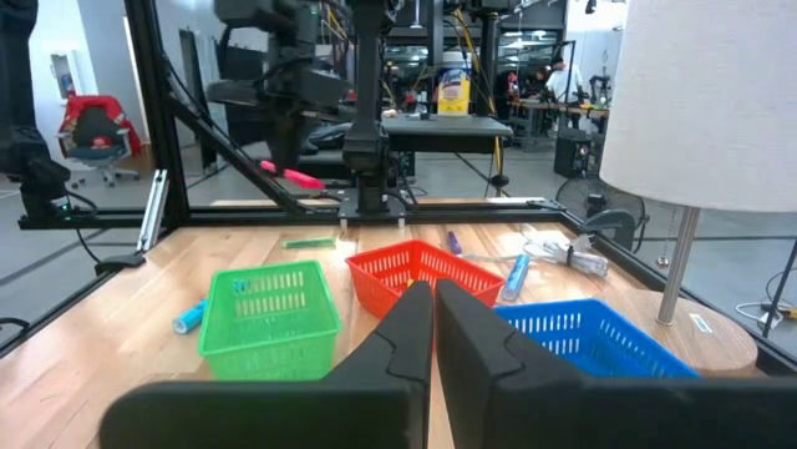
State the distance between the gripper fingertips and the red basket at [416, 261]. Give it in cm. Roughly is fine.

41 centimetres

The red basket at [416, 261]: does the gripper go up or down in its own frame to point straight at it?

down

